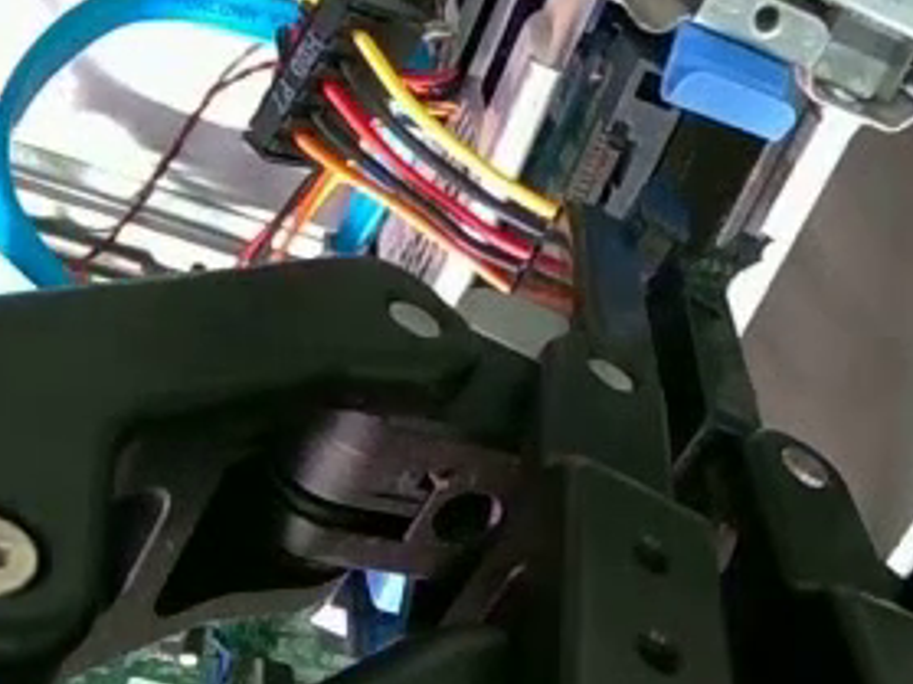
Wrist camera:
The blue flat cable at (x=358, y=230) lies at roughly 26.0 centimeters from the camera.
